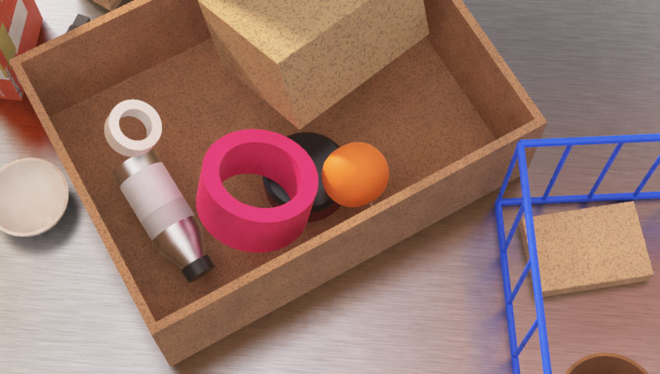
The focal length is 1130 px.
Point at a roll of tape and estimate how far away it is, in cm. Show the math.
Location: (265, 162)
Edge pixels: (244, 251), (268, 131)
Size in the image = √((268 − 244)² + (251 − 131)²) = 122 px
Real size ≈ 11.6 cm
Depth = focal length × real size / size in the image = 1130 × 11.6 / 122 = 107.4 cm
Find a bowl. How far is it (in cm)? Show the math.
Location: (31, 196)
Edge pixels: (34, 158), (34, 234)
Size in the image = 234 − 158 = 76 px
Real size ≈ 7.5 cm
Depth = focal length × real size / size in the image = 1130 × 7.5 / 76 = 111.5 cm
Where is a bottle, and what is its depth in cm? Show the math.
Location: (164, 213)
Edge pixels: (130, 158), (202, 276)
Size in the image = √((202 − 130)² + (276 − 158)²) = 138 px
Real size ≈ 13.1 cm
Depth = focal length × real size / size in the image = 1130 × 13.1 / 138 = 107.3 cm
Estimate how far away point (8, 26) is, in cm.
110.5
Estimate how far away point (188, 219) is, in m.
1.074
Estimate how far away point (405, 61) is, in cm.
118.5
